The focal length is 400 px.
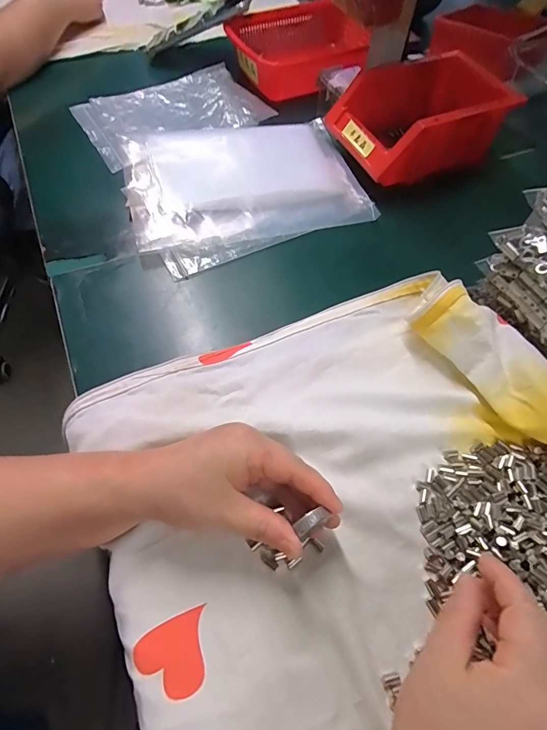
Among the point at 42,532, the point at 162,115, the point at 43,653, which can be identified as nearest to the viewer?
the point at 42,532

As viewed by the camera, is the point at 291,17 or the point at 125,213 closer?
the point at 125,213

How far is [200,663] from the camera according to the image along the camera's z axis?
246 mm

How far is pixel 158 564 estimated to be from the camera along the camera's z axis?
0.271 meters

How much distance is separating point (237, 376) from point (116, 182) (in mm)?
309

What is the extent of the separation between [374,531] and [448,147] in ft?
1.371

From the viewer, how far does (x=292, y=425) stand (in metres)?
0.313

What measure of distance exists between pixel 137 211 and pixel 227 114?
0.689 feet

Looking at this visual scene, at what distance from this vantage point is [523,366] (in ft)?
1.062

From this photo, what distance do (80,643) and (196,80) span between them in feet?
2.268

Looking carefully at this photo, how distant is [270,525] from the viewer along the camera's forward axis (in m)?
0.241

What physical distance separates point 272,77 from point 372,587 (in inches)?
24.41

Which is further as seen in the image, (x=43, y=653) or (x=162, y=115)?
(x=162, y=115)

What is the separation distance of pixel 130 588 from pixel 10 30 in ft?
2.427

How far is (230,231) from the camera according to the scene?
0.421 meters

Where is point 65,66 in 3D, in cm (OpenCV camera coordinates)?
(-31.3, -44.9, 60.2)

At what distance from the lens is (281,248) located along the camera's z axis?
16.45 inches

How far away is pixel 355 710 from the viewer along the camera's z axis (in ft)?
0.783

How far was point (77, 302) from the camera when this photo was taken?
37.7 centimetres

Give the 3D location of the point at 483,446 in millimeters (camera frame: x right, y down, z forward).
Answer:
(170, 66, 324)

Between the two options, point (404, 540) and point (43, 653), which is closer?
point (404, 540)

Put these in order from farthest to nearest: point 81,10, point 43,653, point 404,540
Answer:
1. point 81,10
2. point 43,653
3. point 404,540

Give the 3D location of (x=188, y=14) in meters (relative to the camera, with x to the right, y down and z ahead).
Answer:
(-0.146, -0.602, 0.687)
